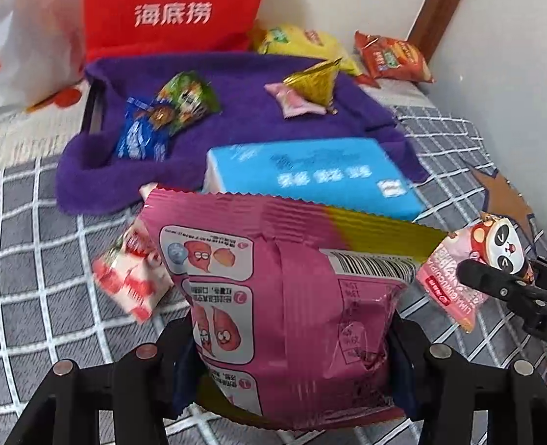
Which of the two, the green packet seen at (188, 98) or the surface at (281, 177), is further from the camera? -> I think the green packet seen at (188, 98).
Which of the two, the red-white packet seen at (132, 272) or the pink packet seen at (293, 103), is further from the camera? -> I think the pink packet.
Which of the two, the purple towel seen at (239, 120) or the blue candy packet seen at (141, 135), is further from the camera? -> I think the purple towel.
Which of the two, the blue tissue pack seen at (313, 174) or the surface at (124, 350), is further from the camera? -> I think the blue tissue pack seen at (313, 174).
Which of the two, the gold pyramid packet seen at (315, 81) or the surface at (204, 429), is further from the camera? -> I think the gold pyramid packet seen at (315, 81).
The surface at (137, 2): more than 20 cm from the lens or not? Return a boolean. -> true
